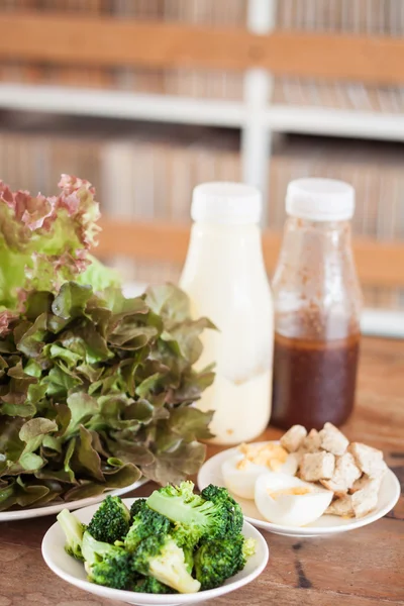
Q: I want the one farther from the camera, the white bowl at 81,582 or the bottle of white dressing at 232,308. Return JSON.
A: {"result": "bottle of white dressing"}
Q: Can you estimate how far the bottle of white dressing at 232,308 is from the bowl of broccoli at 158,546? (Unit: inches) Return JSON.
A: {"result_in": 9.4}
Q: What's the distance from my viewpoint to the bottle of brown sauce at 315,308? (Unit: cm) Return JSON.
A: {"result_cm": 88.4}
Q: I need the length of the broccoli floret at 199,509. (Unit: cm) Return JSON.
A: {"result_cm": 5.0}
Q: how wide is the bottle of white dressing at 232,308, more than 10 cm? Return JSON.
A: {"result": false}
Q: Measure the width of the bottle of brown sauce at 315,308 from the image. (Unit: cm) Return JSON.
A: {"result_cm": 5.6}
